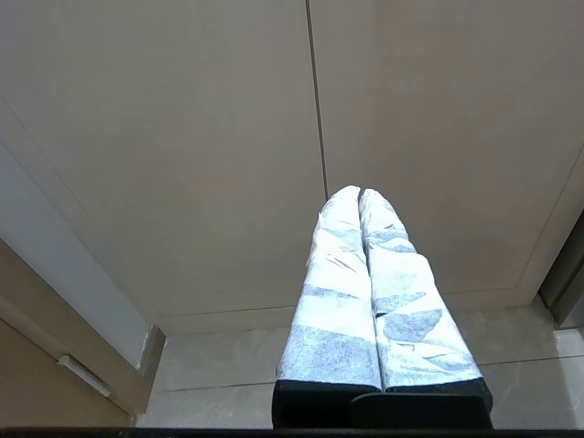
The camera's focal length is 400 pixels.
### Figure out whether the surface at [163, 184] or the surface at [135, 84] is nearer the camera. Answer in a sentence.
Of the surface at [135, 84] and the surface at [163, 184], the camera is closer to the surface at [135, 84].

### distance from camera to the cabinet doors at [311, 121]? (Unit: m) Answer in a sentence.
The distance from the camera to the cabinet doors at [311, 121] is 0.594 m.

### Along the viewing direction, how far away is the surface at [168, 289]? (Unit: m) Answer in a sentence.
The surface at [168, 289] sits 0.872 m from the camera.

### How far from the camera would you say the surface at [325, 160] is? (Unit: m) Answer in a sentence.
In this image, the depth of the surface at [325, 160] is roughly 0.645 m.

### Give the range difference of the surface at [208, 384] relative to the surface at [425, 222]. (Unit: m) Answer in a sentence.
The offset in depth of the surface at [208, 384] relative to the surface at [425, 222] is 0.175 m.

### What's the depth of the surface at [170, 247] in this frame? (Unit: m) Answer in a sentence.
The surface at [170, 247] appears at a camera distance of 0.780 m.

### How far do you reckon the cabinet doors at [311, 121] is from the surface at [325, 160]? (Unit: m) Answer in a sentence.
In the real scene, the cabinet doors at [311, 121] and the surface at [325, 160] are separated by 0.077 m, point to point.

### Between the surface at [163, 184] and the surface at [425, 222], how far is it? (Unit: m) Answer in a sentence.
The estimated distance from the surface at [163, 184] to the surface at [425, 222] is 0.480 m.

